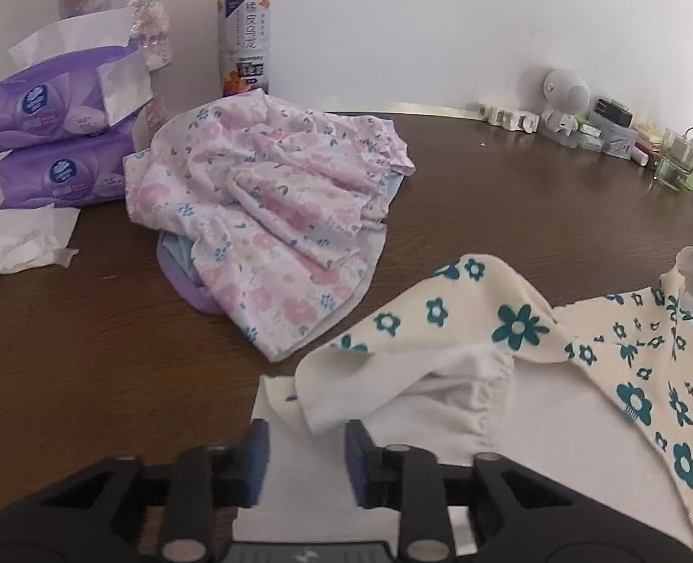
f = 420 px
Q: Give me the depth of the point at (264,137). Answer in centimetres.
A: 31.9
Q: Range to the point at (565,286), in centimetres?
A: 30.7
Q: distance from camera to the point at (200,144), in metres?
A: 0.284
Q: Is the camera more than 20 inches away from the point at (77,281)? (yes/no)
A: no
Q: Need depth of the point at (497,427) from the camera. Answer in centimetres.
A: 18.6
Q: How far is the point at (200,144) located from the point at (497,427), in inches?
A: 10.6
